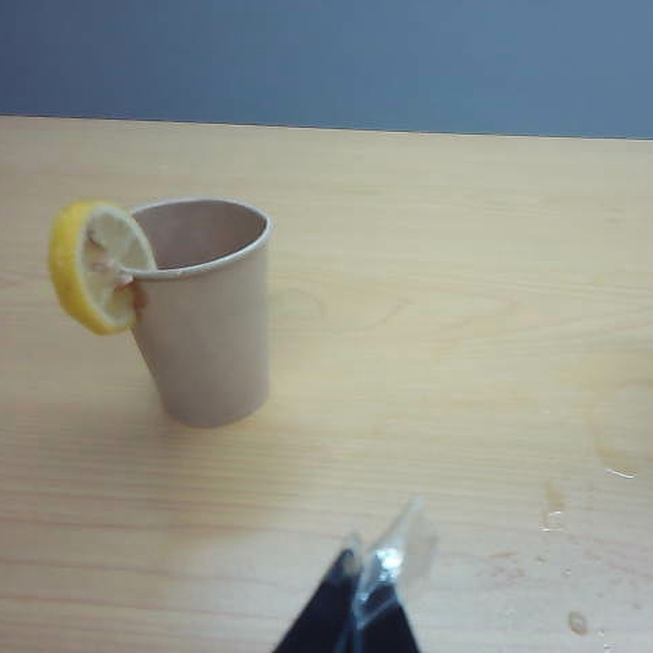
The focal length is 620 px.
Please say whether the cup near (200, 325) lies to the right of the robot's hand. No.
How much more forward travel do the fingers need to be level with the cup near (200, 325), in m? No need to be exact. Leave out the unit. 0.17
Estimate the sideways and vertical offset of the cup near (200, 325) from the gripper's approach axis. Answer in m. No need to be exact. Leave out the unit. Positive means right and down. (-0.09, 0.05)
